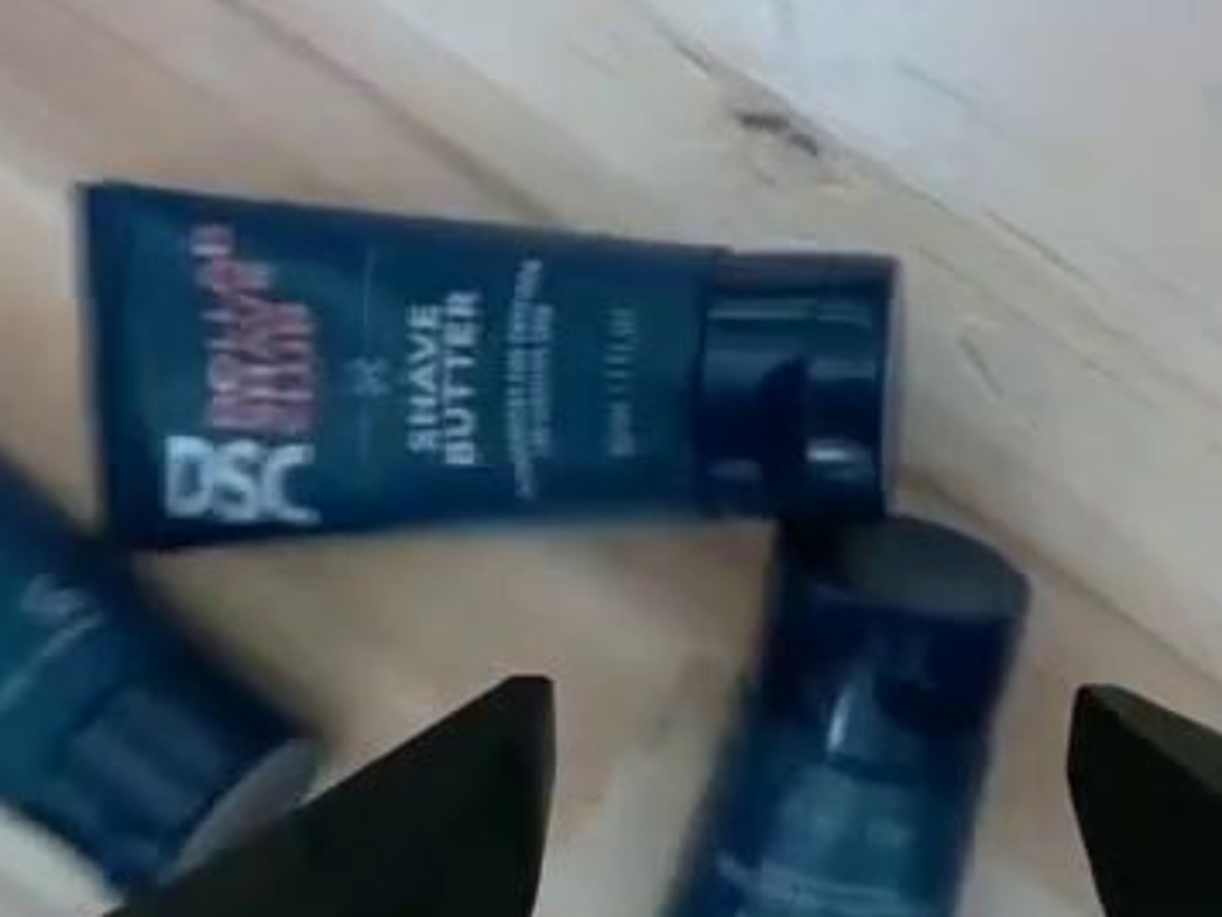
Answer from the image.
Does a 0.06 metres opening suffice to grasp the dark navy tube at (x=375, y=372) across its width?
A) No B) Yes
Answer: B
camera to the dark navy tube at (x=375, y=372) distance pls
A) 0.041 metres B) 0.071 metres C) 0.123 metres
Answer: C
